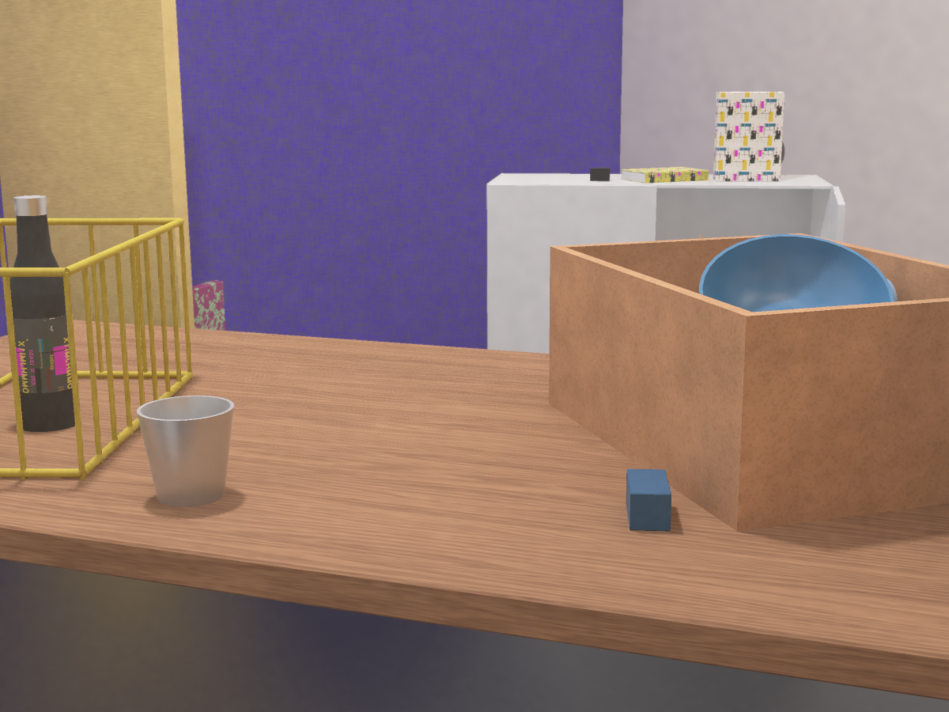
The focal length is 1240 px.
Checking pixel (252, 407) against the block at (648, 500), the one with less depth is the block at (648, 500).
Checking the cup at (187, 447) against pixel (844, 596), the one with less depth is pixel (844, 596).
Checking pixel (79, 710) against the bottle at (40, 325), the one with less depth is the bottle at (40, 325).
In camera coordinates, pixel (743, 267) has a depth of 109 cm.
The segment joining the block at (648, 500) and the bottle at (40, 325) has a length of 63 cm.
